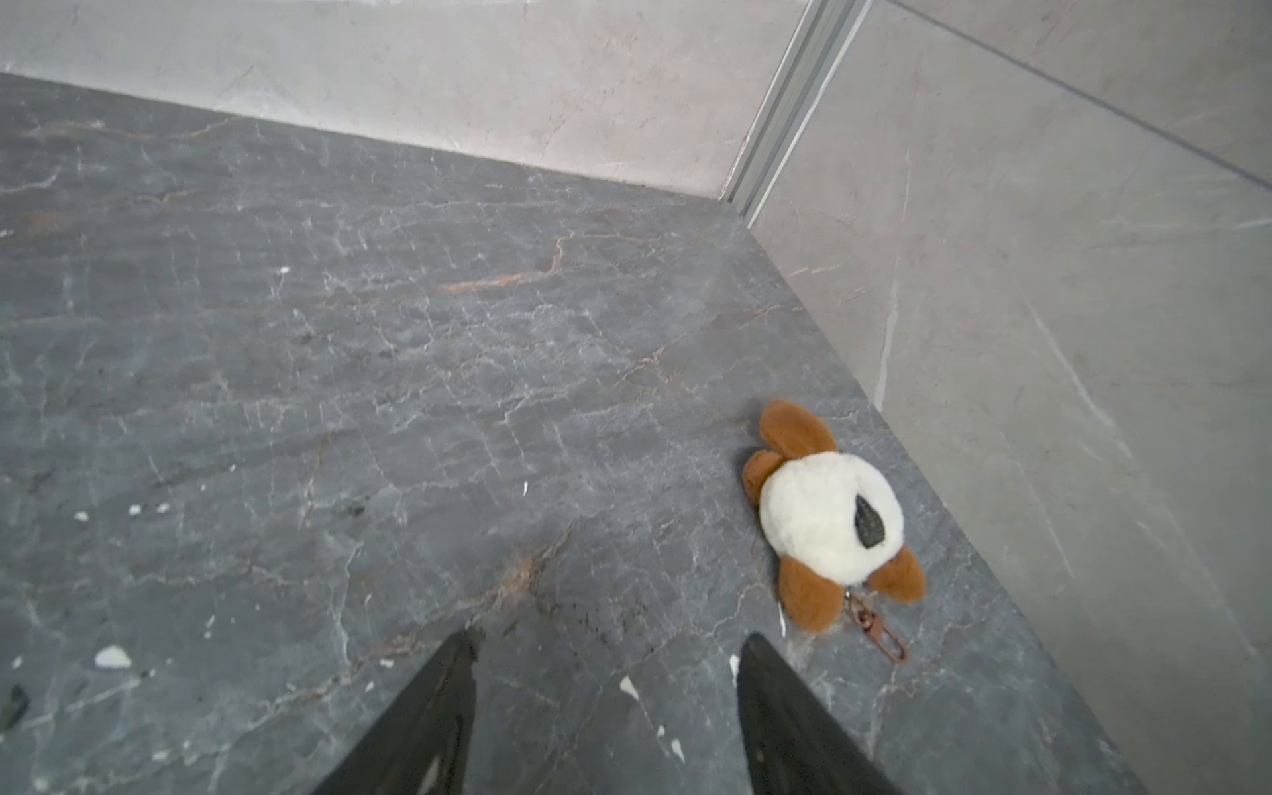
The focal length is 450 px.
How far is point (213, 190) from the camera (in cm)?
26.6
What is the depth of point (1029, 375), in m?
0.309
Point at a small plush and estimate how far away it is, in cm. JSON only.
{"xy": [832, 523], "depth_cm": 20.5}
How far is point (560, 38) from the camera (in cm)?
37.9
